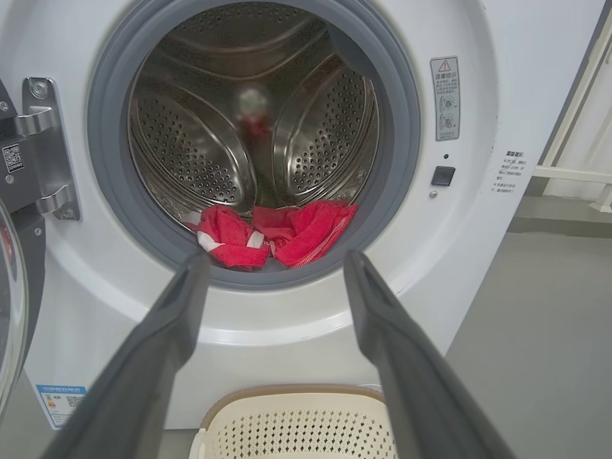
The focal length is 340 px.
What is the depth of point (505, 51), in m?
0.298
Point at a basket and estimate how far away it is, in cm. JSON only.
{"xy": [317, 423], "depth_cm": 52.7}
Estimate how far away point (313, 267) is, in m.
0.420
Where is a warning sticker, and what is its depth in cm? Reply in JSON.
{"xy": [444, 65], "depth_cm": 31.8}
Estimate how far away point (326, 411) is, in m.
0.516
